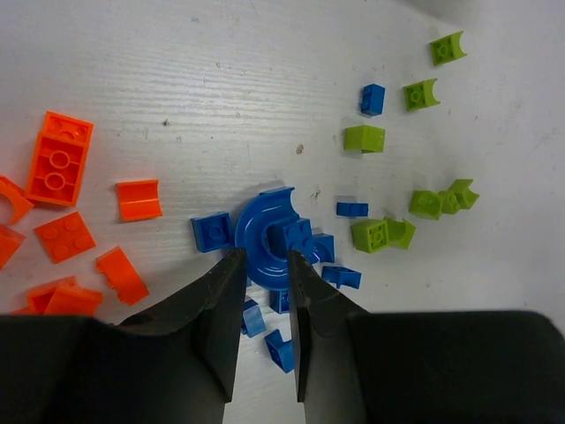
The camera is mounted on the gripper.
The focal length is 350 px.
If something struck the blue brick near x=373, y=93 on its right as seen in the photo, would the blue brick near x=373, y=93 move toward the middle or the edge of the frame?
The middle
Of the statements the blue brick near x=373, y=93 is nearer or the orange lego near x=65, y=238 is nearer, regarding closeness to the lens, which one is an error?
The blue brick is nearer
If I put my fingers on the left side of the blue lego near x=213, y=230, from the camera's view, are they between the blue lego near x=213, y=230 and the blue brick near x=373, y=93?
No
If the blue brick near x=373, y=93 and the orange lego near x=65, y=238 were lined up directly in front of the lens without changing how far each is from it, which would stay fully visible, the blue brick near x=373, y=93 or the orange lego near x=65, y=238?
The orange lego
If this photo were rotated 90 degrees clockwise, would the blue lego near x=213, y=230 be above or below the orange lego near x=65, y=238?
Below
